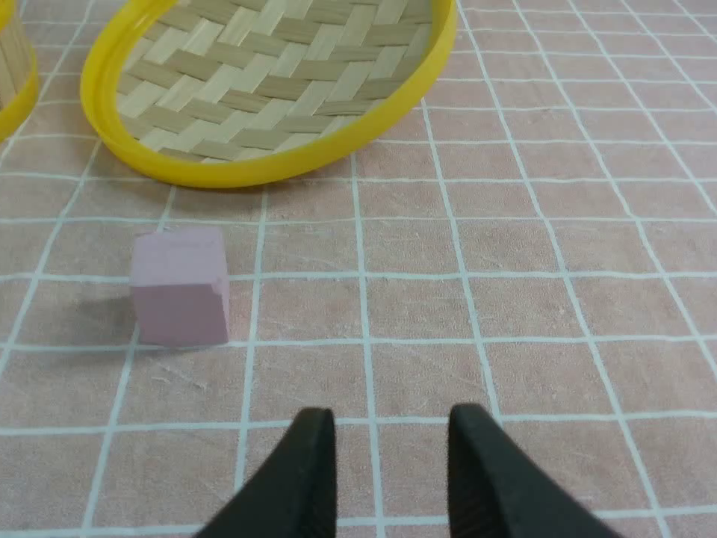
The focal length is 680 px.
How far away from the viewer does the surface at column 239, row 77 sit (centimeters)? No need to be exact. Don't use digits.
forty-one centimetres
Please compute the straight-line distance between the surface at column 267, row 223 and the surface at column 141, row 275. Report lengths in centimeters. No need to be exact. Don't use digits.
nine centimetres
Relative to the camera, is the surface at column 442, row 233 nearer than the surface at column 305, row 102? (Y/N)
Y
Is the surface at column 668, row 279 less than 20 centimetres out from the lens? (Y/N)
N
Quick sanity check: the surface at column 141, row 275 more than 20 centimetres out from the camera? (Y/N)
Y
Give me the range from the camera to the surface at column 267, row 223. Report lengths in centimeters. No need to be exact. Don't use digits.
thirty-three centimetres
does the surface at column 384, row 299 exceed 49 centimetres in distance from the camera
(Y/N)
N
